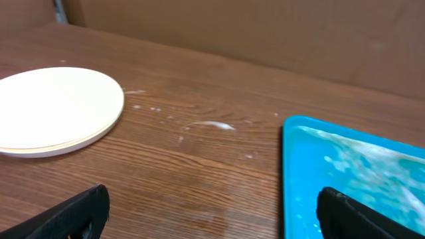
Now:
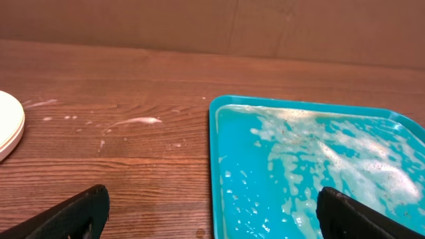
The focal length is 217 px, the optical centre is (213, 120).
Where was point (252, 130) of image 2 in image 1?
[326, 158]
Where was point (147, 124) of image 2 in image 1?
[221, 129]
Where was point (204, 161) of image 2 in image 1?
[275, 179]
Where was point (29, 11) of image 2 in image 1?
[133, 12]
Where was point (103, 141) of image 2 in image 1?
[181, 137]
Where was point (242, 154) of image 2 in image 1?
[313, 180]
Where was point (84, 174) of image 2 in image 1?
[164, 165]
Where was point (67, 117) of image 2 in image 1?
[152, 108]
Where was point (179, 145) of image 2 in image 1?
[250, 156]
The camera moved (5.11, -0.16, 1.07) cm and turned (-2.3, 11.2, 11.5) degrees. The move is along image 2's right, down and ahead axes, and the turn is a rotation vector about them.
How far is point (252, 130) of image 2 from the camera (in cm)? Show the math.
In image 1: (326, 158)
Lens distortion: small
Corrected for the turn = (326, 158) rotated by (2.3, -11.2, -11.5) degrees = (280, 129)
Shift in x = 280 - 252 = 28 px
Pixels from centre = 280 - 213 = 67 px
Depth = (focal length · move right - pixels from centre · move ahead) / shift = (217 · 5.11 - 67 · 1.07) / 28 = (1108.87 - 71.69) / 28 = 1037.18 / 28 = 37.0 cm
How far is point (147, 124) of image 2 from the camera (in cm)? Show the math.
In image 1: (221, 129)
Lens distortion: small
Corrected for the turn = (221, 129) rotated by (2.3, -11.2, -11.5) degrees = (179, 123)
Shift in x = 179 - 147 = 32 px
Pixels from centre = 179 - 213 = -34 px
Depth = (focal length · move right - pixels from centre · move ahead) / shift = (217 · 5.11 - (-34) · 1.07) / 32 = (1108.87 - (-36.38)) / 32 = 1145.25 / 32 = 35.8 cm
